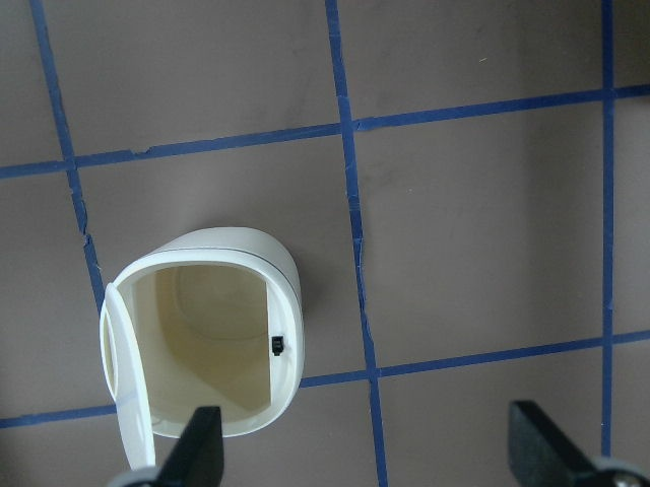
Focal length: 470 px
Q1. At what distance from the camera does the spot near [478, 265] appear in millimeters?
A1. 447 millimeters

Q2. Is the trash can near [245, 246] less than 100 millimeters away from where the picture was taken?
A2. No

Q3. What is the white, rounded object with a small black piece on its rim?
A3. It is an open plastic container with a lid, which looks like a small bin.

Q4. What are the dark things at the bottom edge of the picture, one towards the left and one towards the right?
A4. The gripper's fingers

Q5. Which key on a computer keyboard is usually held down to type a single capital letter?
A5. The Shift key

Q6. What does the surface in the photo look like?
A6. It is a flat, greyish-brown surface marked with a grid of blue lines that look like tape.

Q7. Roughly how far is the spot near [478, 265] from the trash can near [245, 246] in the actual scene in millimeters?
A7. 235 millimeters

